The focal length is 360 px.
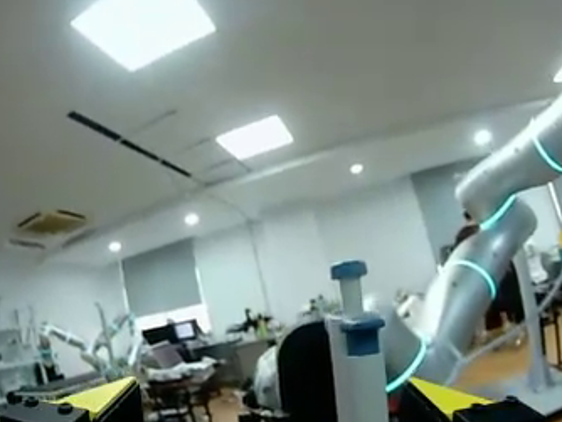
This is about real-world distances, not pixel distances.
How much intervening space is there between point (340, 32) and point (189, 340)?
4.964m

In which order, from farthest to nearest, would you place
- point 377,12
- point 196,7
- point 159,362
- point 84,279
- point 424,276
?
point 84,279 → point 424,276 → point 159,362 → point 377,12 → point 196,7

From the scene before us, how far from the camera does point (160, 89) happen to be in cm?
225.3

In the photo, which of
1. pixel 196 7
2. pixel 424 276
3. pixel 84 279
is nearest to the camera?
pixel 196 7

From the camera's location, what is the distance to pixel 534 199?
4.780 m

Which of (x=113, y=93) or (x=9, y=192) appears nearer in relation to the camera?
(x=113, y=93)

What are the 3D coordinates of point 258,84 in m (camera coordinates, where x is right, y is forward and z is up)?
(-0.162, 2.556, 0.948)

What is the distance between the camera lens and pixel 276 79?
2538 millimetres

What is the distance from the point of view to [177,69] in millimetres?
2119

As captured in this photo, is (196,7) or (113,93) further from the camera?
(113,93)

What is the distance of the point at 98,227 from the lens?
4.319 metres

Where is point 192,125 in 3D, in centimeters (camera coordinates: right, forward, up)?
(-71.6, 282.7, 71.8)

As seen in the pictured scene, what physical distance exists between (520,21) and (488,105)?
1628mm

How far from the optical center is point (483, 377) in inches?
99.89

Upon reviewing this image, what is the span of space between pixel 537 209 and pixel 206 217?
5251mm

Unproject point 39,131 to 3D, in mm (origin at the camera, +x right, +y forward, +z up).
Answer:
(-1734, 2128, 631)

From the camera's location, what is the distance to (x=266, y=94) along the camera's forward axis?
2.710 meters

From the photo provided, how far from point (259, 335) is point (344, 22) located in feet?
11.635

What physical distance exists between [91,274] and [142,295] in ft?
3.315

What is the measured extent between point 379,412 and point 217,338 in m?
5.656

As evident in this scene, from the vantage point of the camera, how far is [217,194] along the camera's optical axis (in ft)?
14.077

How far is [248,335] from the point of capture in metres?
4.342

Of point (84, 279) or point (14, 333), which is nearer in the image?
point (14, 333)
